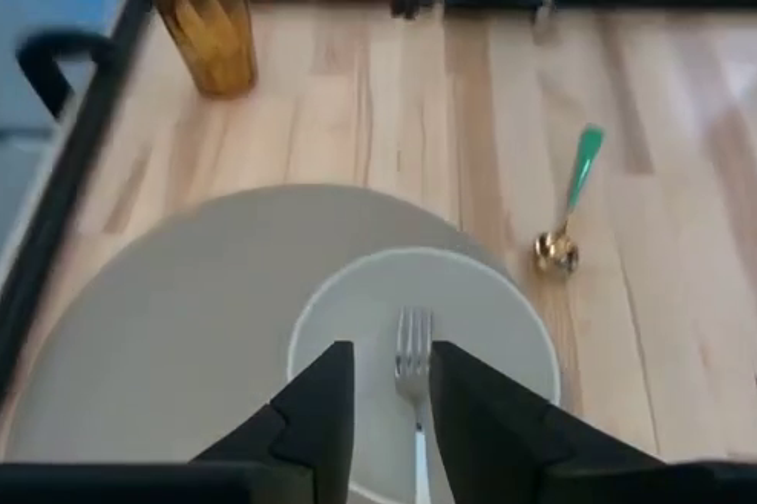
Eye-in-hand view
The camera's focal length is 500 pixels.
Question: If you scatter-plot the objects' pixel coordinates on matplotlib's default y-up axes without inverting them, which of the green handle @ (589,144) or the fork @ (412,357) is plotted lower?
Answer: the green handle

Question: If the photo were a map with north at the top, would the green handle @ (589,144) be north of the spoon @ (555,247)?
Answer: yes

Question: A person stands across from the camera looking straight at it. To that person, is the green handle @ (589,144) on the right or left side of the fork @ (412,357)?
Answer: left

Question: Someone told to hand over the right one of the fork @ (412,357) and the green handle @ (589,144), as seen in this photo, gives the fork @ (412,357). Was that wrong?
Answer: yes

